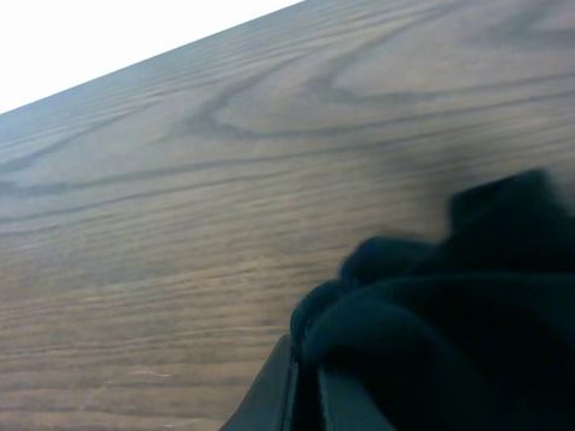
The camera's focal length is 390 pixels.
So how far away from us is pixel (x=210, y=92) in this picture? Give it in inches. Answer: 10.9 inches
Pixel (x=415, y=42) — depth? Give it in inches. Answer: 8.9 inches
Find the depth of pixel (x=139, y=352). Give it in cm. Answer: 19.3 centimeters
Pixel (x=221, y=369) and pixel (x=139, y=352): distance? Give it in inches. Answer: 1.9 inches
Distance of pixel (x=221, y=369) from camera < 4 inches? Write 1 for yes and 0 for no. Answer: 0
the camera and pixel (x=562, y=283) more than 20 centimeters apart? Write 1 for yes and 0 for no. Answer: 0
